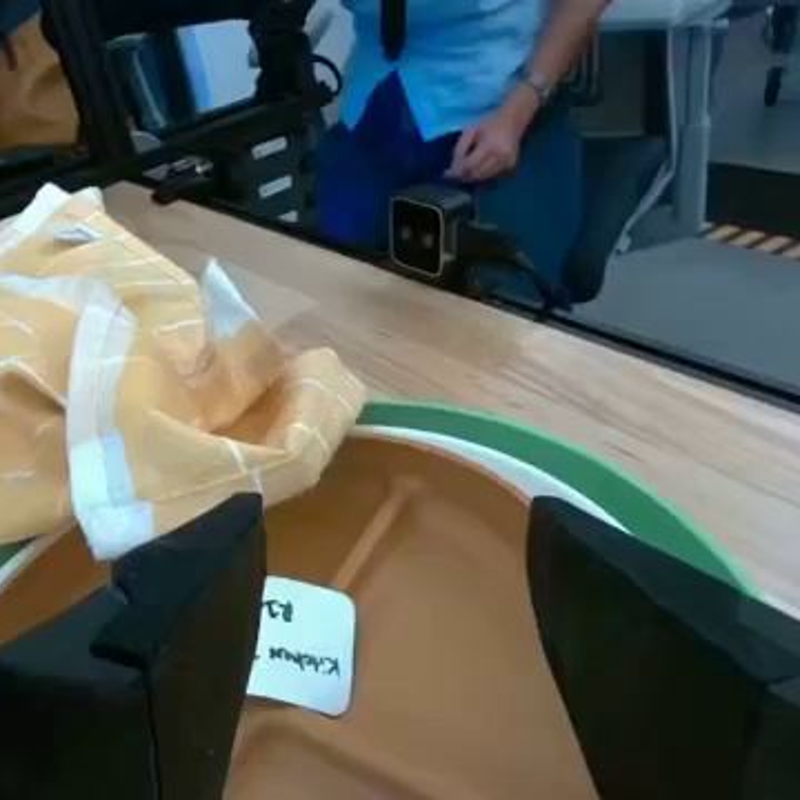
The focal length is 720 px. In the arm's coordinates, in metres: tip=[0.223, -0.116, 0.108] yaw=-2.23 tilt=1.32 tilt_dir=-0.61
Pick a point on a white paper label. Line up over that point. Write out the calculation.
White paper label: pixel (303, 663)
Spot straight below the gripper: below the picture
Error right in the picture ≈ -0.032 m
Error up in the picture ≈ 0.053 m
Picture right, in the arm's axes = (cos(yaw), sin(yaw)) = (cos(-2.23), sin(-2.23)) = (-0.612, -0.790)
Picture up, in the arm's axes = (-sin(yaw), cos(yaw)) = (0.790, -0.612)
Move = error right * picture right + error up * picture up = -0.032 * (-0.612, -0.790) + 0.053 * (0.790, -0.612) = (0.061, -0.007) m
Target = tip + move = (0.223, -0.116) + (0.061, -0.007) = (0.284, -0.123) m
Length of the move = sqrt(0.061^2 + (-0.007)^2) = 0.061 m
Lined up before moving (within 0.02 m)? 0.061 >= 0.02, so no
